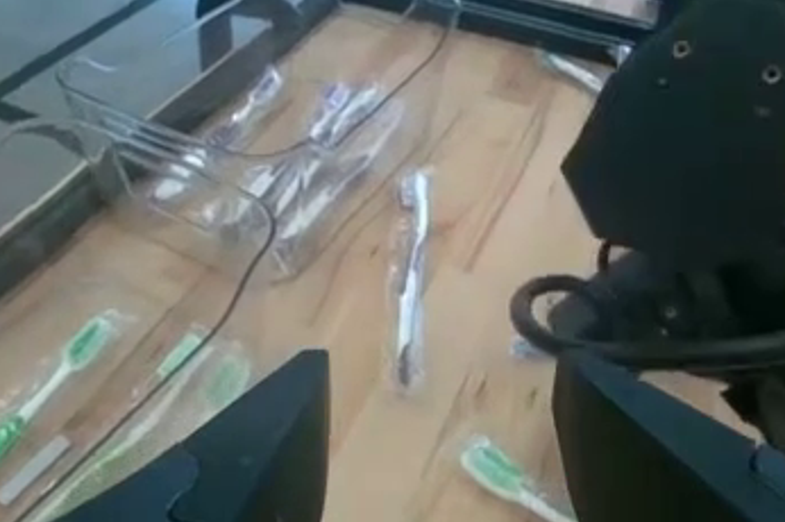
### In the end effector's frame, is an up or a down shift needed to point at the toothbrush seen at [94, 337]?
You'd move down.

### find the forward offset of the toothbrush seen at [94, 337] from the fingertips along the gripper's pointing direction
0.263 m more.

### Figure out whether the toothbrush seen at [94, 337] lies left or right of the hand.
Left!

